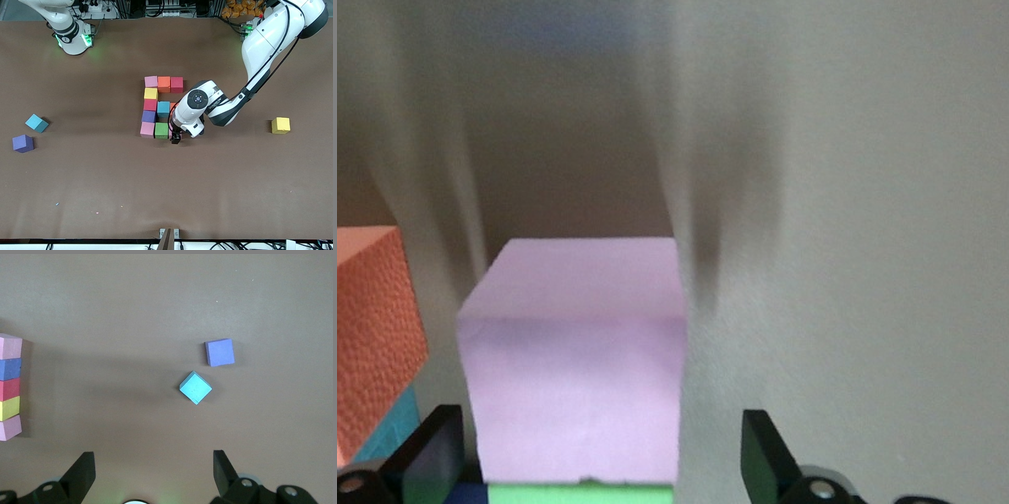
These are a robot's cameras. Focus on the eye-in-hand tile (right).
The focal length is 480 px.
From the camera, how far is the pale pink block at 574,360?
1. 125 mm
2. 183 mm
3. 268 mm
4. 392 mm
1
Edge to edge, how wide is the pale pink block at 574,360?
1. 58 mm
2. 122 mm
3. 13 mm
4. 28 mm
1
